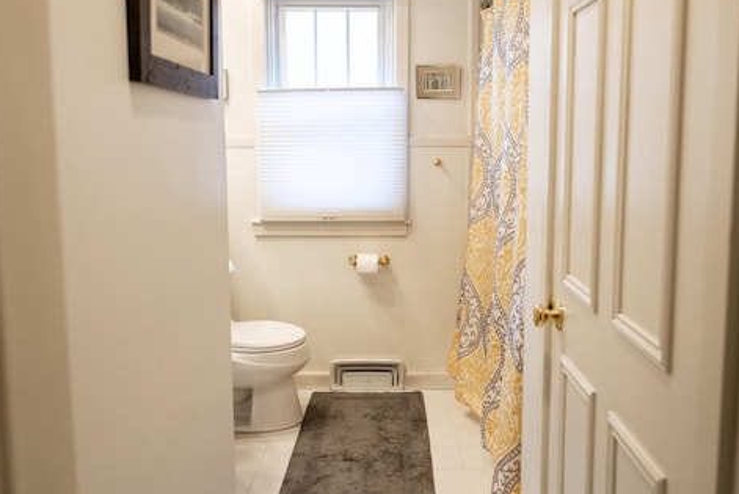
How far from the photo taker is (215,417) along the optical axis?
1.27 metres

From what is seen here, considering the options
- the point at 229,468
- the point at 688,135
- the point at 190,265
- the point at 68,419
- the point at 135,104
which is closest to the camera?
the point at 68,419

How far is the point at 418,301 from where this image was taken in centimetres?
294

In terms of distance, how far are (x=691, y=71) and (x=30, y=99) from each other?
770 millimetres

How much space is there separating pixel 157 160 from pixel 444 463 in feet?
6.13

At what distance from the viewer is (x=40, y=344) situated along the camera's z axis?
52 cm

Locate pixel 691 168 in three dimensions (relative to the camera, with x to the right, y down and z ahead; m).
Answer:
(0.43, -0.11, 0.69)

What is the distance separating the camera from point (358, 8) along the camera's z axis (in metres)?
2.82

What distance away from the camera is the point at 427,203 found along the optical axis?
2851mm

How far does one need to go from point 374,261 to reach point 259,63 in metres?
1.20

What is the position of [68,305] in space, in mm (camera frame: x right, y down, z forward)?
(-368, 70, 675)

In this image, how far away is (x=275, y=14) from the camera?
282 centimetres

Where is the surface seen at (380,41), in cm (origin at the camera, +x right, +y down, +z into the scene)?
(6, -112, 283)

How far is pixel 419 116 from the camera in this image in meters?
2.78

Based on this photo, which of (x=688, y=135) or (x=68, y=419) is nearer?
(x=68, y=419)

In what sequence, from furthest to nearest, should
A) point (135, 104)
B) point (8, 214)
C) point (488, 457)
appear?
point (488, 457) > point (135, 104) > point (8, 214)

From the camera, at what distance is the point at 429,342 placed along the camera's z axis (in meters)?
2.97

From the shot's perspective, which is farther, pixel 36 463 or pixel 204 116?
pixel 204 116

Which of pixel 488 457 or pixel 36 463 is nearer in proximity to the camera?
pixel 36 463

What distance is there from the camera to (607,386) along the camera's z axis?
3.24ft

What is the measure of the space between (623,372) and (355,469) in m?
1.58

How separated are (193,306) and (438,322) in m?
2.01

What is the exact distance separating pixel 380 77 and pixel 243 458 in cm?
198
